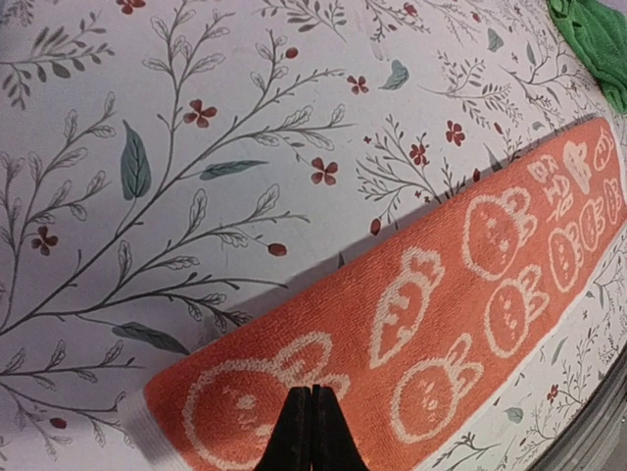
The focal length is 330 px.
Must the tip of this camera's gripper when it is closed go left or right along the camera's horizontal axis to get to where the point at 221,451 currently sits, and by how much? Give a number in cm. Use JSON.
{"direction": "left", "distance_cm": 3.5}

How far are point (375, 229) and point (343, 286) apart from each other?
0.036m

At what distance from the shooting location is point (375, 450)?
0.458 ft

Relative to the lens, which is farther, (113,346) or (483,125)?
(483,125)

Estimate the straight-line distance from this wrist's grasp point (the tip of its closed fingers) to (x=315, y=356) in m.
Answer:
0.033

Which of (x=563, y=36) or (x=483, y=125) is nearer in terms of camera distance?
(x=483, y=125)

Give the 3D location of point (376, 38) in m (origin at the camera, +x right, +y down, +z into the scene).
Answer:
(0.039, -0.113, 0.173)

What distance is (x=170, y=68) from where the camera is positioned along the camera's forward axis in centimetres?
13.2

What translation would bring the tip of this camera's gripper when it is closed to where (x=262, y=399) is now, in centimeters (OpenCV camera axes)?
(-1.9, 1.3, 2.3)

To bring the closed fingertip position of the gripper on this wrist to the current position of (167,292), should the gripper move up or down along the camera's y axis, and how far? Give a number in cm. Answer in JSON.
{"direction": "up", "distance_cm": 2.7}

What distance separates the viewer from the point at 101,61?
0.396 feet

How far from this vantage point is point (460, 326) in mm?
164

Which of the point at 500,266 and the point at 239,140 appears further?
the point at 500,266

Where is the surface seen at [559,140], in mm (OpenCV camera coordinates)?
(210, -76, 221)

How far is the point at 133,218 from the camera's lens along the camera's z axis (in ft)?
0.402

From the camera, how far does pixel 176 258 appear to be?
0.127m

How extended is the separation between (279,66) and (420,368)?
0.166 metres

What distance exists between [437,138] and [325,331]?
0.409 feet

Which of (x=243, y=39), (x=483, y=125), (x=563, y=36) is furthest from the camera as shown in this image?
(x=563, y=36)

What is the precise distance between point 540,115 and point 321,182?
218mm

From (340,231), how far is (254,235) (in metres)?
0.040

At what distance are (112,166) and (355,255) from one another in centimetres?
11.5

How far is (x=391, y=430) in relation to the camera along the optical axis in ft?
0.471

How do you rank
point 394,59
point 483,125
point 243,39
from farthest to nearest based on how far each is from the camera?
point 483,125, point 394,59, point 243,39

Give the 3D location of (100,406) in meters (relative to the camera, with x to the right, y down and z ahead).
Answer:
(-0.089, 0.074, 0.108)

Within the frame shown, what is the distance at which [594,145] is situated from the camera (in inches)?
9.89

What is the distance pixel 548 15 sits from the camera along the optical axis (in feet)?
0.908
